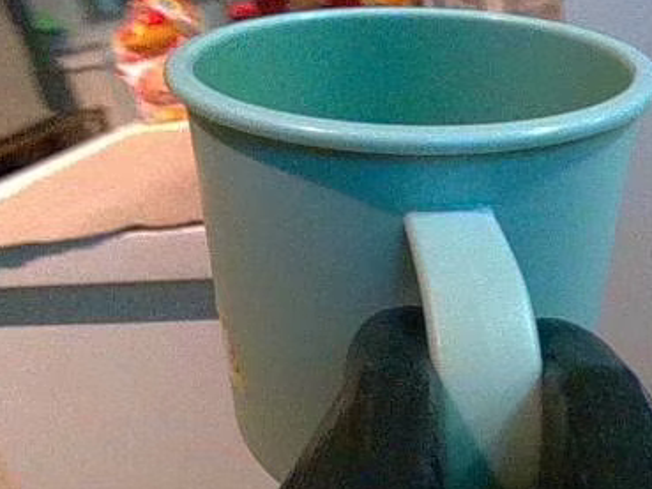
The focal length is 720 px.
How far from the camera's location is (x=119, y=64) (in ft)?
2.795

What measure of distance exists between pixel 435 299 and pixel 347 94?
9.6 centimetres

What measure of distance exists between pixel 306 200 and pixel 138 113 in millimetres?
801

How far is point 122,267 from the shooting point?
512 mm

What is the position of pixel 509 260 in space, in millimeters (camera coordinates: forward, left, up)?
(84, -22, -2)

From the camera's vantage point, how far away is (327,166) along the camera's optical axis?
0.094 m

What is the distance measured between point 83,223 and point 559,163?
1.604 ft

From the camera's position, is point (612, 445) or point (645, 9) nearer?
point (612, 445)

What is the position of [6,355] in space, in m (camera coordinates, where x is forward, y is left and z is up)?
(0.619, 0.259, -0.092)

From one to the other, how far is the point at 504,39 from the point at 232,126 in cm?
7.7

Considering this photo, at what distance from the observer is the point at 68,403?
0.619 meters

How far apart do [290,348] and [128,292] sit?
430 mm

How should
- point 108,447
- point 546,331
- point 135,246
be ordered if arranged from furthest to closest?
point 108,447, point 135,246, point 546,331

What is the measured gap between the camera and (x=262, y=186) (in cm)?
10.3

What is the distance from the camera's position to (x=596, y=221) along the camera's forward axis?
0.109 meters

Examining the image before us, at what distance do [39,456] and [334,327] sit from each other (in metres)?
0.647

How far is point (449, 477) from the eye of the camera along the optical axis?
76mm

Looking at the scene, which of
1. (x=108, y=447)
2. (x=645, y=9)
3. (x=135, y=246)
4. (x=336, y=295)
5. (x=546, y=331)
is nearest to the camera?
(x=546, y=331)

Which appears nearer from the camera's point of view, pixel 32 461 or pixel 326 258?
pixel 326 258

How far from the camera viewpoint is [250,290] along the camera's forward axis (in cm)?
11.9

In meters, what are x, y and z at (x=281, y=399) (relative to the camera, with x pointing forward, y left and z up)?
(0.126, 0.008, -0.027)

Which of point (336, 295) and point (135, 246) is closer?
point (336, 295)

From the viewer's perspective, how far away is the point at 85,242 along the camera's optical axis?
51.7cm
